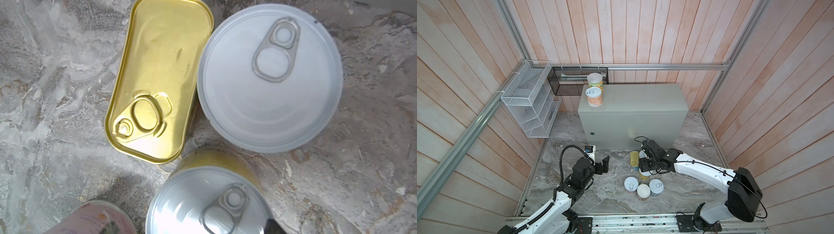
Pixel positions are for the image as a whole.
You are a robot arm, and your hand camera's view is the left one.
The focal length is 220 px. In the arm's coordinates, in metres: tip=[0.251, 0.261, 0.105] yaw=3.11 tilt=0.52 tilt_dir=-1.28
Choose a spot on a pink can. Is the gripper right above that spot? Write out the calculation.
Pink can: at (70, 233)
Spot straight below the gripper: (197, 201)
Error right in the picture ≈ -0.089 m
Error up in the picture ≈ -0.029 m
Picture right, in the arm's axes = (cos(yaw), sin(yaw)) = (cos(3.11), sin(3.11)) = (-1.000, 0.032)
Picture up, in the arm's axes = (-sin(yaw), cos(yaw)) = (-0.032, -1.000)
Move = error right × picture right + error up × picture up = -0.089 × (-1.000, 0.032) + (-0.029) × (-0.032, -1.000) = (0.090, 0.026) m
Goal = tip + move = (0.251, 0.261) + (0.090, 0.026) = (0.341, 0.287) m
Length of the move = √(0.090² + 0.026²) = 0.094 m
Lined up (within 0.02 m)? 0.094 ≥ 0.02, so no
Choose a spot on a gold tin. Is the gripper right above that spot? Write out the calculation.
Gold tin: at (158, 74)
Spot straight below the gripper: (197, 201)
Error right in the picture ≈ -0.026 m
Error up in the picture ≈ 0.071 m
Picture right, in the arm's axes = (cos(yaw), sin(yaw)) = (cos(3.11), sin(3.11)) = (-1.000, 0.032)
Picture up, in the arm's axes = (-sin(yaw), cos(yaw)) = (-0.032, -1.000)
Move = error right × picture right + error up × picture up = -0.026 × (-1.000, 0.032) + 0.071 × (-0.032, -1.000) = (0.024, -0.072) m
Goal = tip + move = (0.251, 0.261) + (0.024, -0.072) = (0.275, 0.189) m
Length of the move = √(0.024² + (-0.072)²) = 0.076 m
Lined up (within 0.02 m)? 0.076 ≥ 0.02, so no
